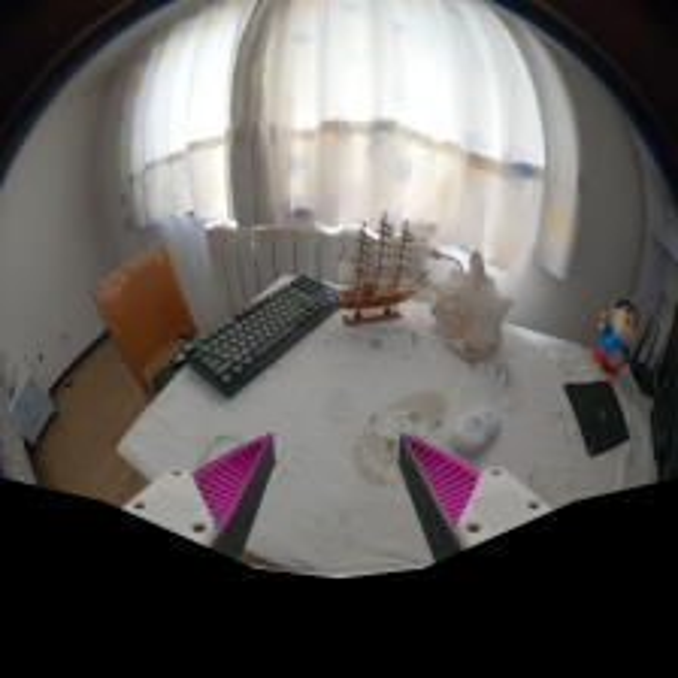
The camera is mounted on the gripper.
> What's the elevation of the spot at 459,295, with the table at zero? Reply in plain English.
It's 9.9 cm up.
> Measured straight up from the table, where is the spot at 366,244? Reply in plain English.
Its height is 17.9 cm.
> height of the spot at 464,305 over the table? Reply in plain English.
Its height is 8.8 cm.
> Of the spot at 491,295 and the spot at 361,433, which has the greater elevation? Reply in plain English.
The spot at 491,295 is higher.
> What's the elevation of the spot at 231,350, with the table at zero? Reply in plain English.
It's 4.0 cm up.
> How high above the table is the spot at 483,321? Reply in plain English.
It's 7.8 cm up.
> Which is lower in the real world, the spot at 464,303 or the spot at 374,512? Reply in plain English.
The spot at 374,512 is lower.
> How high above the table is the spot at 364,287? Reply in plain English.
Its height is 8.5 cm.
